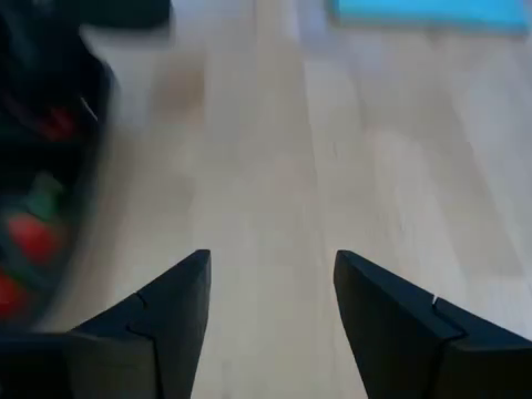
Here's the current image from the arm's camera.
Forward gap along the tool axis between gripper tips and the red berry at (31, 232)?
around 8.8 cm
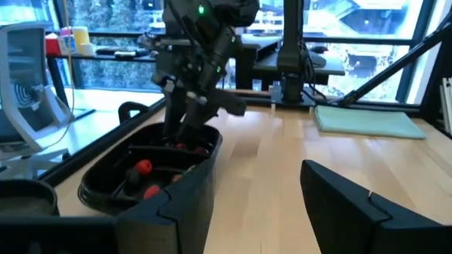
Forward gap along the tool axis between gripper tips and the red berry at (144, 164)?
around 25.2 cm
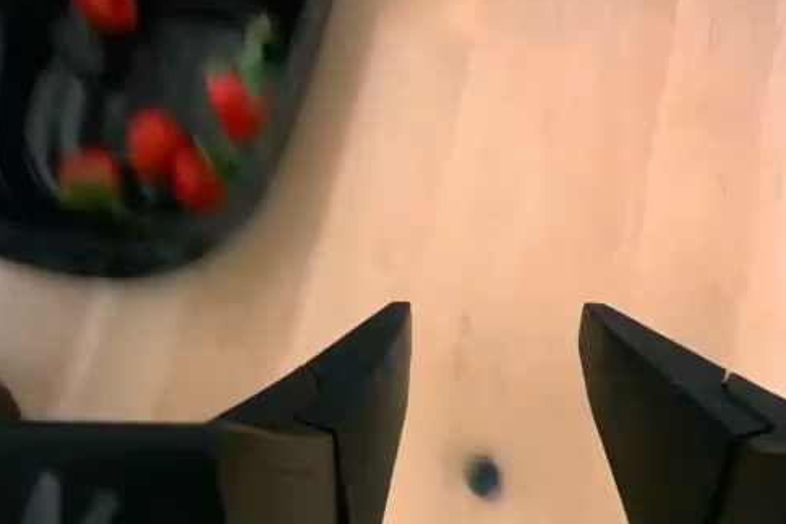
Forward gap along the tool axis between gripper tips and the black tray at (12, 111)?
around 14.4 cm
